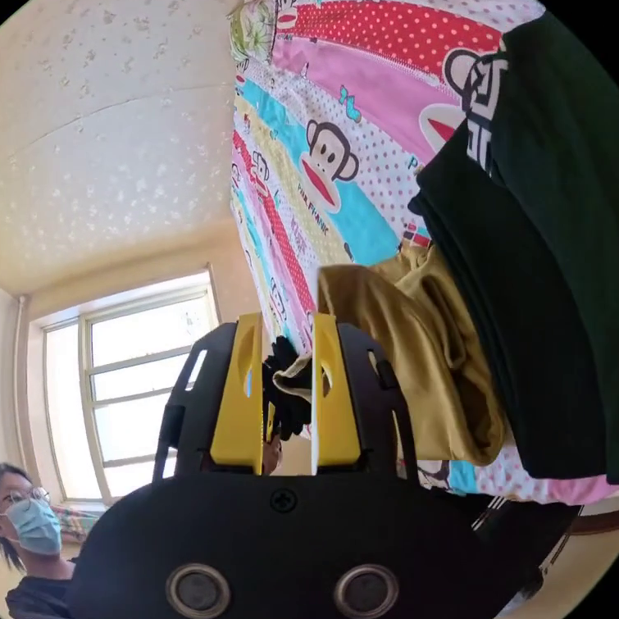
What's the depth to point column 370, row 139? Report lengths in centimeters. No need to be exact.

28

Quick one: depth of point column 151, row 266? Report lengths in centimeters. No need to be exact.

150

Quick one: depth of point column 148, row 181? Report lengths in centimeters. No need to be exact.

101

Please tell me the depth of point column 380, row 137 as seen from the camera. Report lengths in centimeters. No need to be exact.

26

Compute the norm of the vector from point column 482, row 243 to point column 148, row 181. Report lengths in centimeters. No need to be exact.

152

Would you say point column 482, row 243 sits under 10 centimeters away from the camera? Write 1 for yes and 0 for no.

0

